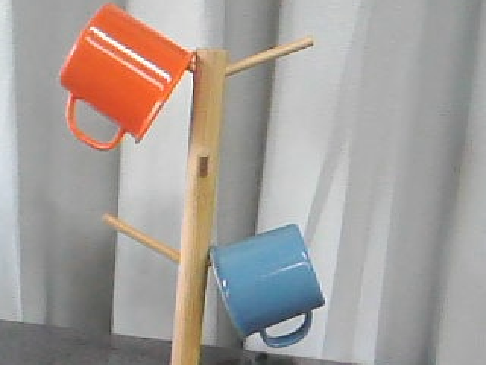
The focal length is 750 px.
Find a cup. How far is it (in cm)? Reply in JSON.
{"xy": [266, 280], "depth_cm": 52.2}
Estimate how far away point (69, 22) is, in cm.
67.3
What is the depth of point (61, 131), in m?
0.703
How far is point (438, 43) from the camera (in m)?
0.639
